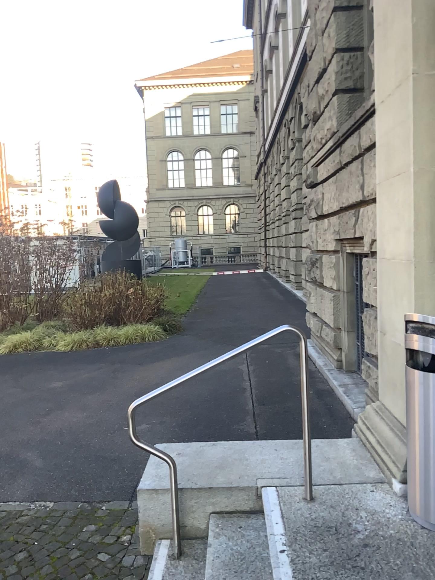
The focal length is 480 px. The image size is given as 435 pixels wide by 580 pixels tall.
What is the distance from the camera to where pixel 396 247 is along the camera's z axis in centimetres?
290

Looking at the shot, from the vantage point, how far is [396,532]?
2273 millimetres

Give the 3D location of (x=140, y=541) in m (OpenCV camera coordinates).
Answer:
(-0.47, 1.58, 2.94)

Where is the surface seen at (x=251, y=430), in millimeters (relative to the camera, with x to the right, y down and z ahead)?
(337, 1416, 4633)

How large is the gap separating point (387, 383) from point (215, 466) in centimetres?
121

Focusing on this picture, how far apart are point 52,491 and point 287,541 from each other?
2104 millimetres

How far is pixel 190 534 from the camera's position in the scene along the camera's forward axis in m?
2.77

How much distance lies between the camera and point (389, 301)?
3008 millimetres

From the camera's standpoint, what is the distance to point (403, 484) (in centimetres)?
266

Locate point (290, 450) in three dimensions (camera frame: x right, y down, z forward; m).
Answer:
(0.48, 1.10, 3.16)

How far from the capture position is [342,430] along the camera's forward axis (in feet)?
14.9

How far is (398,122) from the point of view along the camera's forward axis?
2754 mm

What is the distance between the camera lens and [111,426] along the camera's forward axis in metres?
4.89

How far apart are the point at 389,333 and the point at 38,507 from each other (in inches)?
107

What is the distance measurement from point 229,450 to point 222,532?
66 cm

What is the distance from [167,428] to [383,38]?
3.88m

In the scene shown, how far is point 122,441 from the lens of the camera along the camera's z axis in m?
4.50
